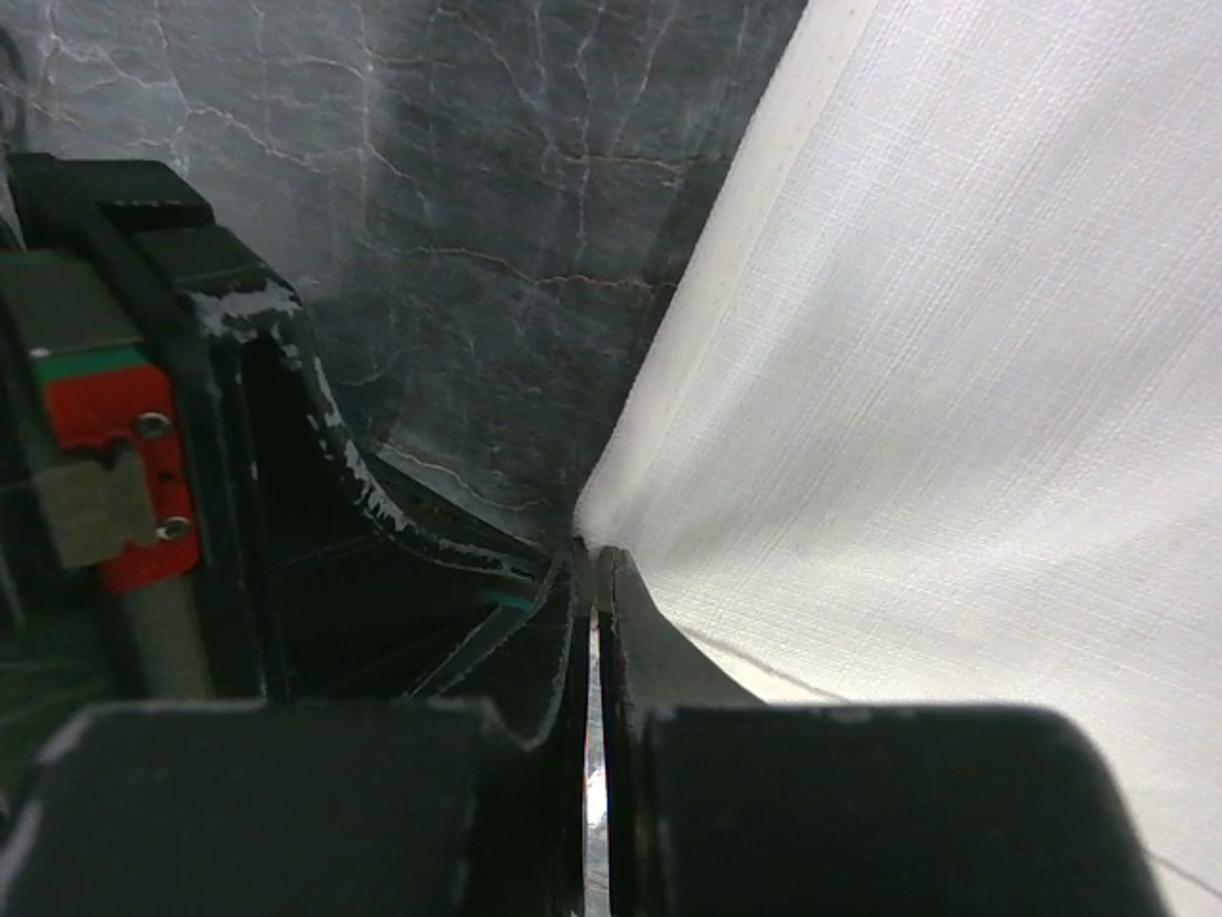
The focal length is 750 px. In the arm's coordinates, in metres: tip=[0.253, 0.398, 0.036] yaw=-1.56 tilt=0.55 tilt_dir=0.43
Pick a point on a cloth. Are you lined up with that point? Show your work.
Cloth: at (909, 467)
Spot straight below the gripper: (620, 521)
Offset right in the image: about 0.059 m
Offset up in the image: about 0.018 m
Image right, in the arm's axes = (cos(yaw), sin(yaw)) = (cos(-1.56), sin(-1.56)) = (0.011, -1.000)
Image up, in the arm's axes = (-sin(yaw), cos(yaw)) = (1.000, 0.011)
Move = offset right * image right + offset up * image up = 0.059 * (0.011, -1.000) + 0.018 * (1.000, 0.011) = (0.019, -0.059) m
New position = tip + move = (0.253, 0.398) + (0.019, -0.059) = (0.272, 0.339) m
Length of the move = sqrt(0.019^2 + (-0.059)^2) = 0.062 m
Lined up (within 0.02 m)? 0.062 >= 0.02, so no
